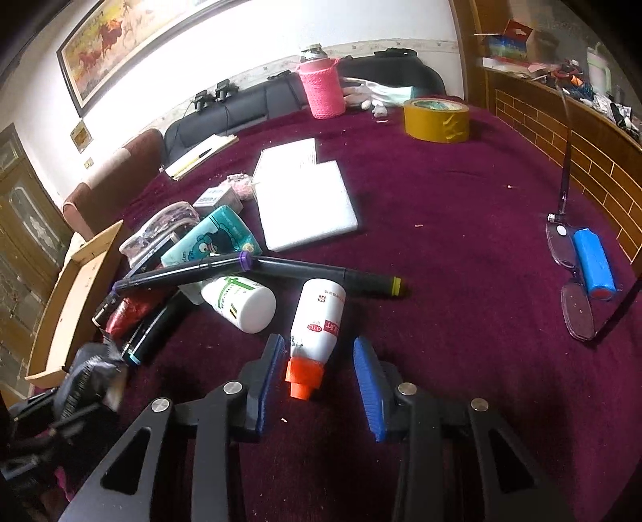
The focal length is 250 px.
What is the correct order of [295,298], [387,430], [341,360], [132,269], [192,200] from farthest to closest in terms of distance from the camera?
[192,200] → [132,269] → [295,298] → [341,360] → [387,430]

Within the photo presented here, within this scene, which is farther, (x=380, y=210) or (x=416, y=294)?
(x=380, y=210)

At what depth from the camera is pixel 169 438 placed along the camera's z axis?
5.3 cm

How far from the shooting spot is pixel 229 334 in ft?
0.57

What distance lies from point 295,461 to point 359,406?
0.05m

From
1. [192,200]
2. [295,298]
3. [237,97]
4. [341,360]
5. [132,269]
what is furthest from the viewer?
[237,97]

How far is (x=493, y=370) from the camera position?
0.11m

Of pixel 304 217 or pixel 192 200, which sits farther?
pixel 192 200

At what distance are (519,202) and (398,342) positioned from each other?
0.667 feet

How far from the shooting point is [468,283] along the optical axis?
150mm

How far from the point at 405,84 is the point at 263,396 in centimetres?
161.9

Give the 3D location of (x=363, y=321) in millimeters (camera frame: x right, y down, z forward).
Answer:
(30, 29, 155)

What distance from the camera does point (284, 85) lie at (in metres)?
1.11

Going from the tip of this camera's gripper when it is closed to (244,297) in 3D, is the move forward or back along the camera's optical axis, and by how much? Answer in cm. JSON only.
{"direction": "forward", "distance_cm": 2.1}

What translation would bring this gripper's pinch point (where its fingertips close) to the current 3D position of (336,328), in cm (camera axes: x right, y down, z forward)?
(1.0, -0.7, 0.8)

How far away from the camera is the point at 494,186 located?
0.675 feet

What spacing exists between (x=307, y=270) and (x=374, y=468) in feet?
0.43

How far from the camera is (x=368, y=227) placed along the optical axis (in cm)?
21.0

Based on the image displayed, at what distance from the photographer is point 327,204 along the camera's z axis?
0.21 meters

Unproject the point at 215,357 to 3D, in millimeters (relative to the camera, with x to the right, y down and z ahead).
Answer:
(-75, 60, 165)

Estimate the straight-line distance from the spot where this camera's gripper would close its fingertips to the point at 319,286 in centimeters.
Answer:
3.5

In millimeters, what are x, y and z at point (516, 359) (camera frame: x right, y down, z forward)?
(121, 50, 107)

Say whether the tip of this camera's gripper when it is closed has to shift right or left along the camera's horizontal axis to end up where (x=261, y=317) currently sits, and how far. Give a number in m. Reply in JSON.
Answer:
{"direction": "left", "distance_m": 0.039}

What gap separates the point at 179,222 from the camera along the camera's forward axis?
229mm

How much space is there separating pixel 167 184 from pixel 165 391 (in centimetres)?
53.1

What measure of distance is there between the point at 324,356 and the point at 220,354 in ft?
0.28

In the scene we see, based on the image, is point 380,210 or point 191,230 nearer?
point 191,230
